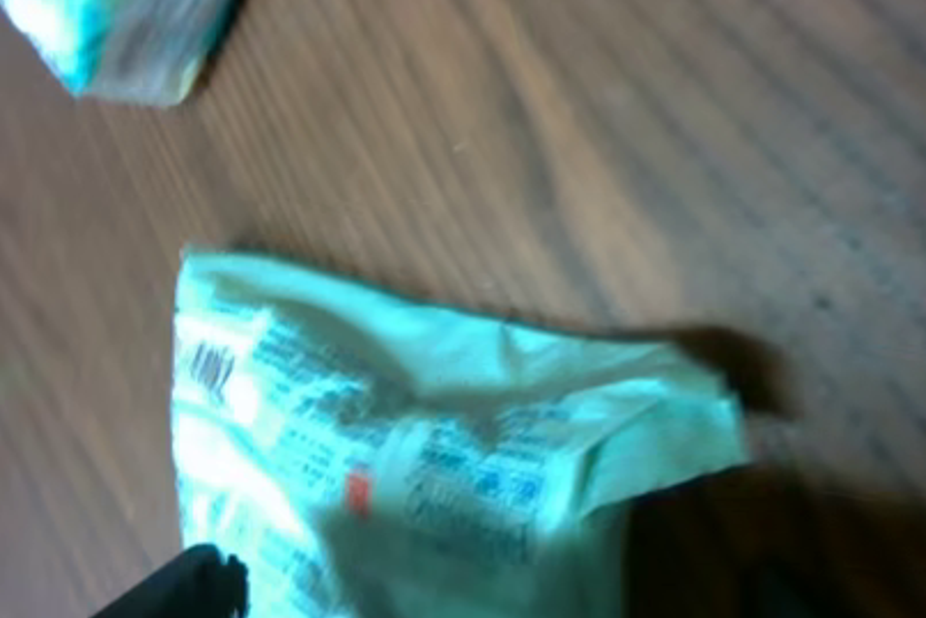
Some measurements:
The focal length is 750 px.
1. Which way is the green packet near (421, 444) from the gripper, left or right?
Left, no doubt.
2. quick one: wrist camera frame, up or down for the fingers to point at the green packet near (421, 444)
Up.
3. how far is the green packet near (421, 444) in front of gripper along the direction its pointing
About 0.013 metres along the axis.
